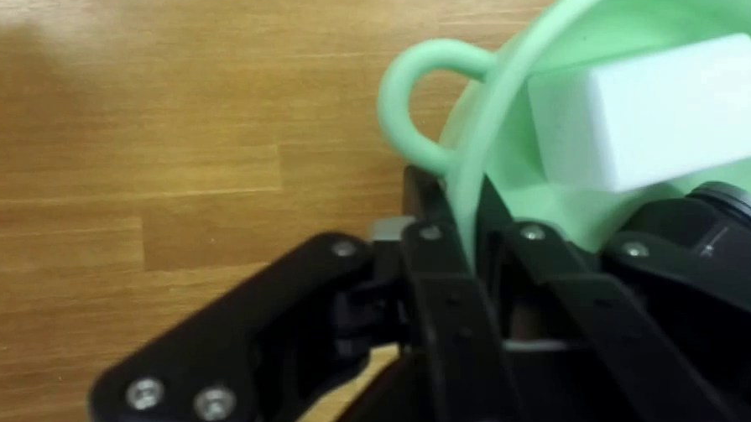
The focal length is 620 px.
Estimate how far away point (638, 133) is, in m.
0.163
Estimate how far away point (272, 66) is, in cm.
24.8
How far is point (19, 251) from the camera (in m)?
0.223
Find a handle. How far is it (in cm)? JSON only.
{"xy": [440, 54], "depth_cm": 15.8}
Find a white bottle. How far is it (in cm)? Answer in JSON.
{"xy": [653, 117], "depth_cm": 16.3}
